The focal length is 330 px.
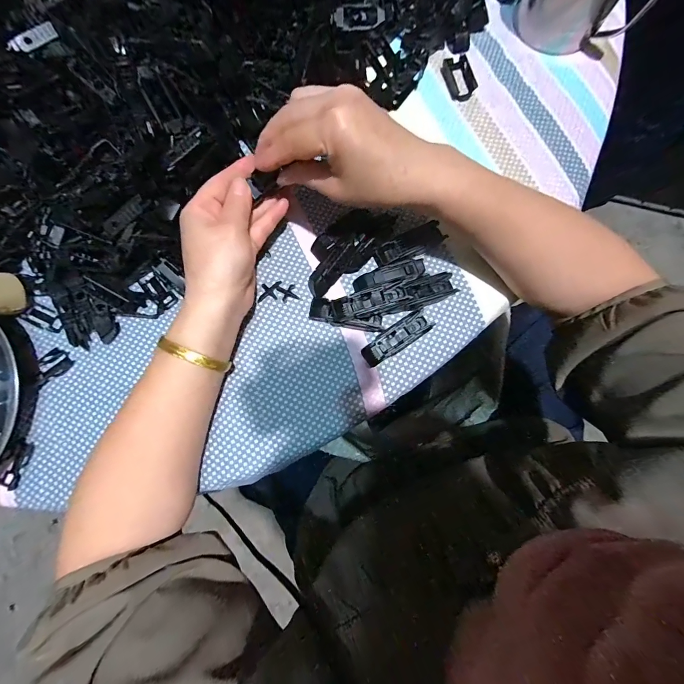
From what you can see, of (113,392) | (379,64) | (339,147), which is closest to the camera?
(339,147)

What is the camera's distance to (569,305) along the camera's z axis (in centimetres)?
27.1

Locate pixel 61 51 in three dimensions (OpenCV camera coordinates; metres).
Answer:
(-0.235, -0.243, 0.274)

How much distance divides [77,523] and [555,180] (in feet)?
1.597

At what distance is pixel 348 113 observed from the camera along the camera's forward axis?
19.5 centimetres

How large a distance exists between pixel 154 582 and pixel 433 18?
551 mm

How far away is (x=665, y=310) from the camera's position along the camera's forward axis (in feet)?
0.769

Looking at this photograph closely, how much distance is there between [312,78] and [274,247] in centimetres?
16.9

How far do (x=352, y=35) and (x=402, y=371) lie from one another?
325 mm

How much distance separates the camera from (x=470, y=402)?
21.33 inches

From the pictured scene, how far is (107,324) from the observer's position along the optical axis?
0.296 m

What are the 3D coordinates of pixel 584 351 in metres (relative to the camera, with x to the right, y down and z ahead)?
(0.195, 0.007, 0.263)

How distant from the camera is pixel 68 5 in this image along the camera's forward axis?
0.887 ft

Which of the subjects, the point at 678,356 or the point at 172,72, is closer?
the point at 678,356

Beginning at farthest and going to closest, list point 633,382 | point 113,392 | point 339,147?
point 113,392, point 633,382, point 339,147

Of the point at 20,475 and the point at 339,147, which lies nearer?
the point at 339,147

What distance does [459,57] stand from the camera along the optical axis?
0.344 m

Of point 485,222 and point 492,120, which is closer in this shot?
point 485,222

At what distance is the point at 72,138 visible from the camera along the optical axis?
27.9 cm

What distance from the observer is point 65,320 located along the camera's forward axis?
289 millimetres

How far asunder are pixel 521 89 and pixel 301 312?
327 millimetres

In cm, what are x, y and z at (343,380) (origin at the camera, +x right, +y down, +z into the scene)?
(0.1, 3.4, 29.0)

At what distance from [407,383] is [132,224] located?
272mm
